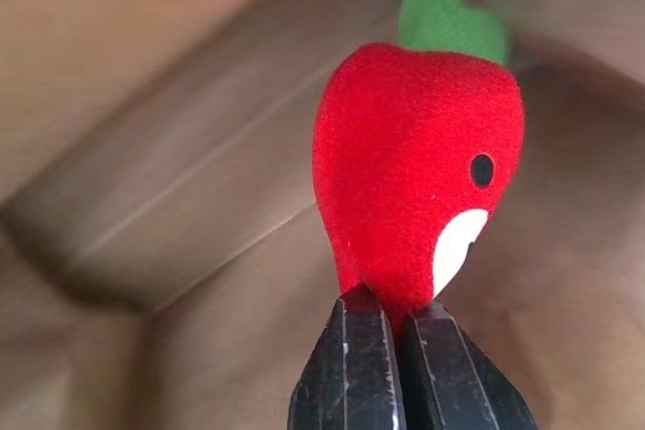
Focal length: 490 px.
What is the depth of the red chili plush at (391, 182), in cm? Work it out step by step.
Physical span ≈ 5.0 cm
Edge pixels: (339, 278), (461, 55)
Span in the image = √((461 - 339)² + (278 - 55)²) = 254 px
Distance from the camera = focal length · physical span / span in the image = 490 · 5.0 / 254 = 9.6 cm
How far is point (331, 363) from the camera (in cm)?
7.1
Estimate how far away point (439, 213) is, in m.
0.09
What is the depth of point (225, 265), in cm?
26.0
